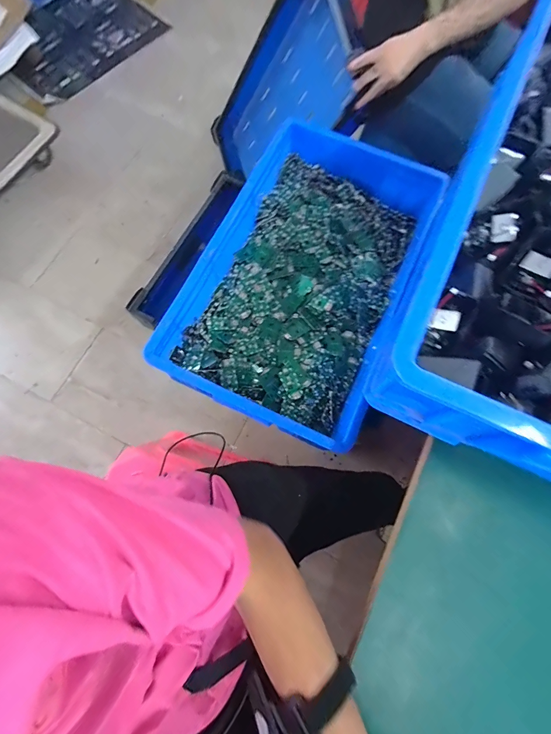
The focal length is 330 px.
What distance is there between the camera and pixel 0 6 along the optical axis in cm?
126.8

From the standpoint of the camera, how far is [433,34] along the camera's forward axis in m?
0.680

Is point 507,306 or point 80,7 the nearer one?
point 507,306

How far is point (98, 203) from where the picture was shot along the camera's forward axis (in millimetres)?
1301

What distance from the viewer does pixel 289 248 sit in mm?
738

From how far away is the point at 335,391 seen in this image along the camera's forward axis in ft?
2.223

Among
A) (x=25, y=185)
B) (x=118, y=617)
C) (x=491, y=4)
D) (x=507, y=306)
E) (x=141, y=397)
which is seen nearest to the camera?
(x=118, y=617)

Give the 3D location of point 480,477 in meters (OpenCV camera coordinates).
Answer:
(0.349, 0.188, 0.564)

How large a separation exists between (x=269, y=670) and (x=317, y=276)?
639 millimetres

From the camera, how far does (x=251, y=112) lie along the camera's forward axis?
1201 millimetres

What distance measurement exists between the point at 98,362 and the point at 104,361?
0.022m

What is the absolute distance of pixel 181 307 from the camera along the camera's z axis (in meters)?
0.614

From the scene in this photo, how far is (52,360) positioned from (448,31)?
1.379m

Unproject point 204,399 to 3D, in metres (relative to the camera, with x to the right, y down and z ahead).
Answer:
(-0.235, 0.107, 1.099)

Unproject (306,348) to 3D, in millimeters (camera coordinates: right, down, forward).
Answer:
(63, -39, 680)

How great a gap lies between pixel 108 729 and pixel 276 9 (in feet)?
4.898

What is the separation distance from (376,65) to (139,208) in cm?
95.6

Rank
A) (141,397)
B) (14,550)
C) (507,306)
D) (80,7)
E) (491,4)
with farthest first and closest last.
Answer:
(80,7), (141,397), (491,4), (507,306), (14,550)

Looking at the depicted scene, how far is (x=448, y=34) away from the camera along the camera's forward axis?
2.257 feet

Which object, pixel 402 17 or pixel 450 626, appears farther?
pixel 402 17

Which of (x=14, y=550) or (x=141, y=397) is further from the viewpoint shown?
(x=141, y=397)

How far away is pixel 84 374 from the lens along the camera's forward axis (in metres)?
1.114

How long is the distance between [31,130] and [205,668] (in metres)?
1.625
